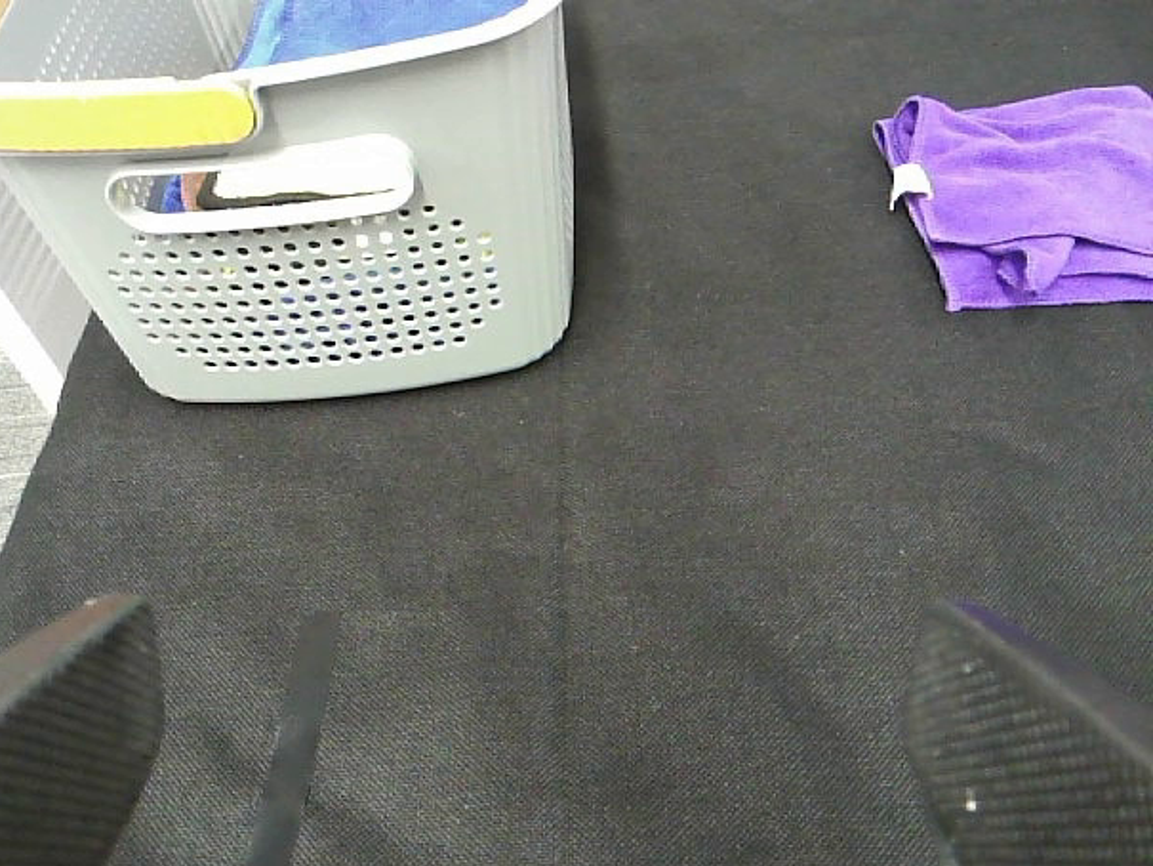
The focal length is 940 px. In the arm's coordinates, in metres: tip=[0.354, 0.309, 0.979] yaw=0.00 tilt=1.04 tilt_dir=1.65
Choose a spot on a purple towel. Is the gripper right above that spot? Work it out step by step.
Purple towel: at (1035, 218)
Going straight down, the gripper lands: below the image
Gap right in the image: about 0.216 m
Gap up in the image: about 0.308 m
Image right, in the arm's axes = (cos(yaw), sin(yaw)) = (cos(0.00), sin(0.00)) = (1.000, 0.000)
Image up, in the arm's axes = (-sin(yaw), cos(yaw)) = (0.000, 1.000)
Move = gap right * image right + gap up * image up = 0.216 * (1.000, 0.000) + 0.308 * (0.000, 1.000) = (0.216, 0.308) m
Target = tip + move = (0.354, 0.309) + (0.216, 0.308) = (0.570, 0.617) m
Distance to move = sqrt(0.216^2 + 0.308^2) = 0.376 m
Lined up (within 0.02 m)? 0.376 >= 0.02, so no
